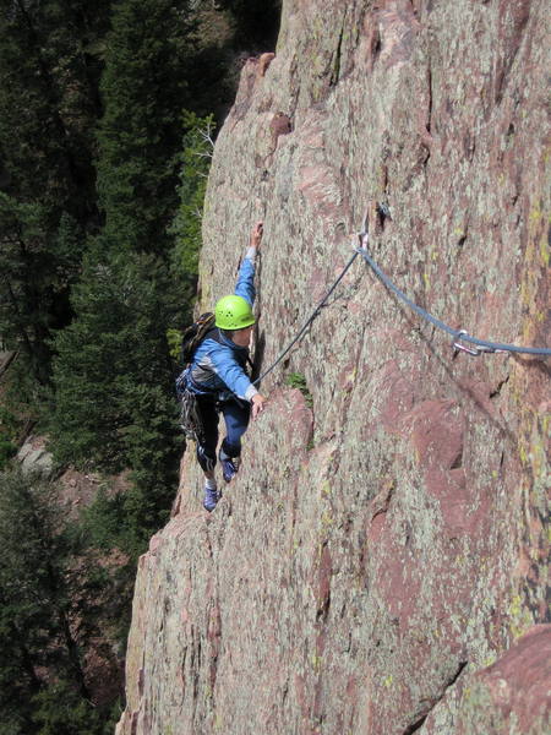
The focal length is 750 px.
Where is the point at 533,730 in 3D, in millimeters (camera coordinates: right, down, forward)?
(1288, 1814, 3727)

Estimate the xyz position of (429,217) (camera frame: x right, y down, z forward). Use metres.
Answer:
(1.22, -1.19, 5.91)

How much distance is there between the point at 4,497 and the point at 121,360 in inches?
243

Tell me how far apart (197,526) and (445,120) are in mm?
6933

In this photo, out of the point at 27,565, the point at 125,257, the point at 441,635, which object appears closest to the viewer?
the point at 441,635

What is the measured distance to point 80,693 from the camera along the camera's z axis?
2467 centimetres

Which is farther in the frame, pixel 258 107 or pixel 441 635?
pixel 258 107

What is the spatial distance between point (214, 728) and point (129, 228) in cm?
2536

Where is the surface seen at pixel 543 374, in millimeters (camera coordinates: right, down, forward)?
(1544, 39, 4305)

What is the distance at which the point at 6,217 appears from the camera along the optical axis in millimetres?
33875

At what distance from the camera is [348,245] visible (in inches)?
291

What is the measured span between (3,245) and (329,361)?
31.0m

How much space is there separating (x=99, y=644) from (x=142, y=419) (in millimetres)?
8224

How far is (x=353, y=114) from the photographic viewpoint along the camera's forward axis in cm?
785

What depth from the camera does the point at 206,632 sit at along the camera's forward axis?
9.40 meters

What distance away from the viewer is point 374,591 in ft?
19.0

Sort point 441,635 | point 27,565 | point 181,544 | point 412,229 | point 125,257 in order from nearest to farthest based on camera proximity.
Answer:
1. point 441,635
2. point 412,229
3. point 181,544
4. point 27,565
5. point 125,257

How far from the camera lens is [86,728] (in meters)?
22.3

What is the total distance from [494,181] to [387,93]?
2.29 metres

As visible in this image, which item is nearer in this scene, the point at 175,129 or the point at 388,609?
the point at 388,609

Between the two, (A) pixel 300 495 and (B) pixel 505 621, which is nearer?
(B) pixel 505 621

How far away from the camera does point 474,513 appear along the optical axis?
491 cm

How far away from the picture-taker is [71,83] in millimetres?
38562
